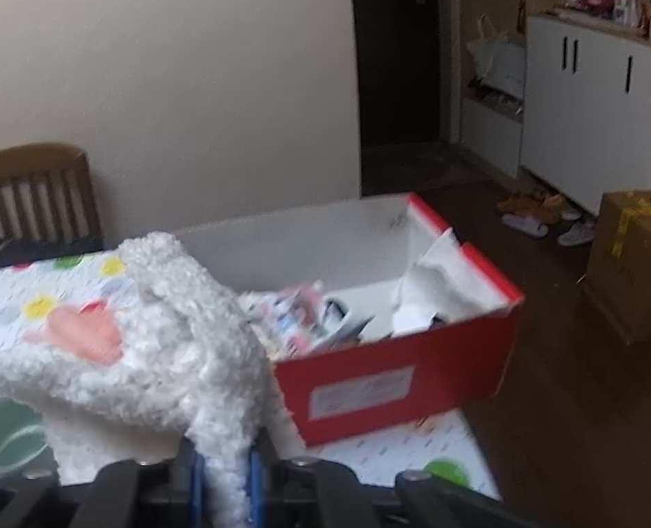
Operator: How far is the spot at (168, 356) from me, looking through this camera?
Robot: 0.5 ft
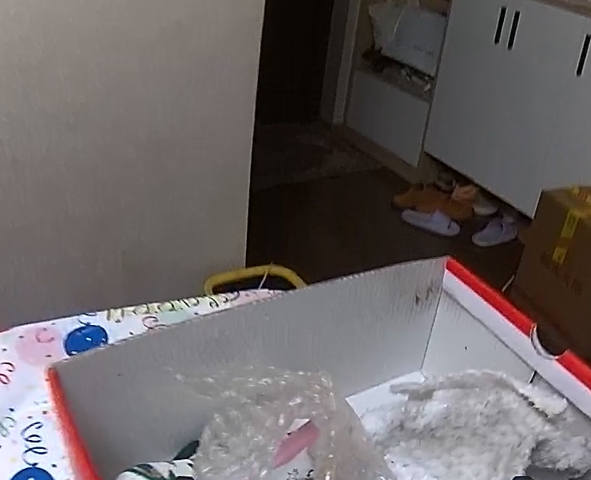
Operator: How far is the spot at (559, 203) from me, looking through this camera?
Robot: 5.5 ft
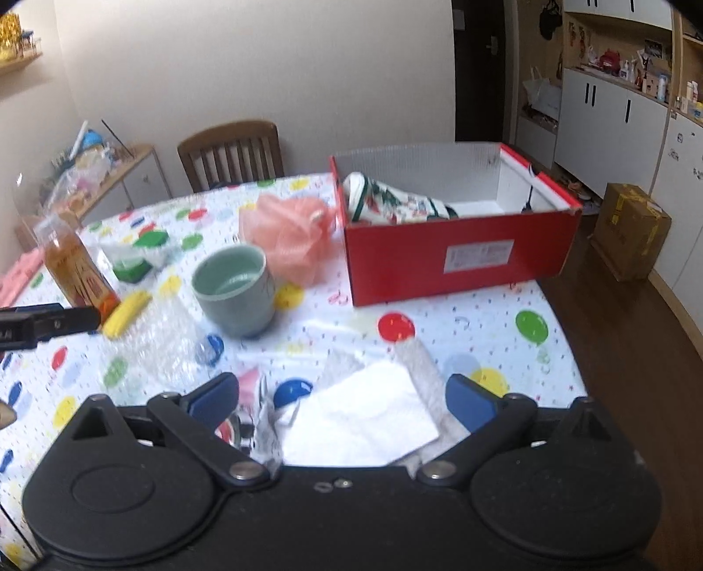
Operator: How far is the spot at (253, 126) from me, looking through this camera?
Robot: 3.6 ft
